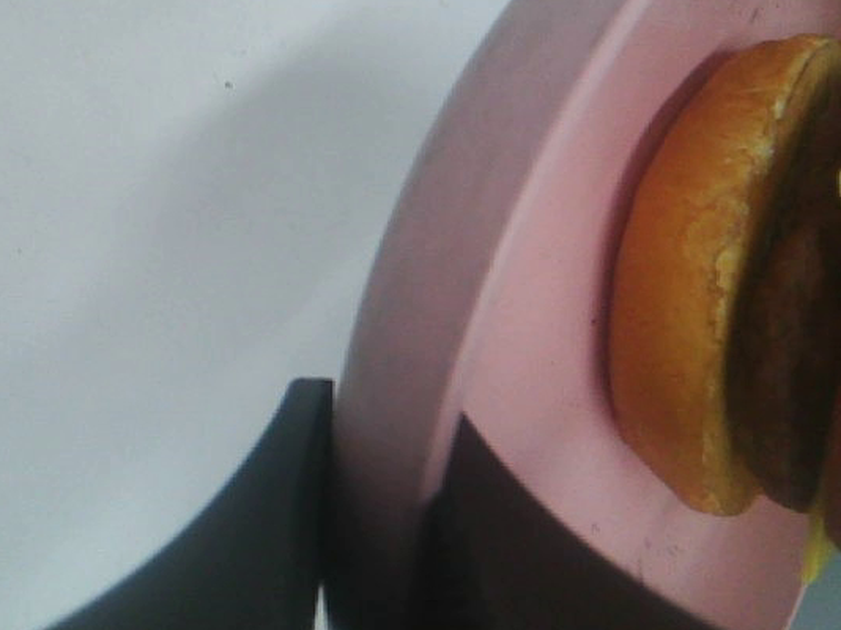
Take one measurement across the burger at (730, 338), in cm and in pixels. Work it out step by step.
Real size ≈ 8.7 cm
Opposite edges: (706, 512), (772, 41)
Size in pixels = sqrt((772 - 706)^2 + (512 - 41)^2) = 476 px
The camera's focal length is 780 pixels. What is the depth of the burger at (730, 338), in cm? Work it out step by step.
Depth = focal length * real size / size in pixels = 780 * 8.7 / 476 = 14.3 cm
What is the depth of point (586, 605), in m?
0.06
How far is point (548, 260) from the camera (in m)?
0.13
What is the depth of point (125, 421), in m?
0.27
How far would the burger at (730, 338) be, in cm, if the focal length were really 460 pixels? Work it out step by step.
Depth = focal length * real size / size in pixels = 460 * 8.7 / 476 = 8.4 cm
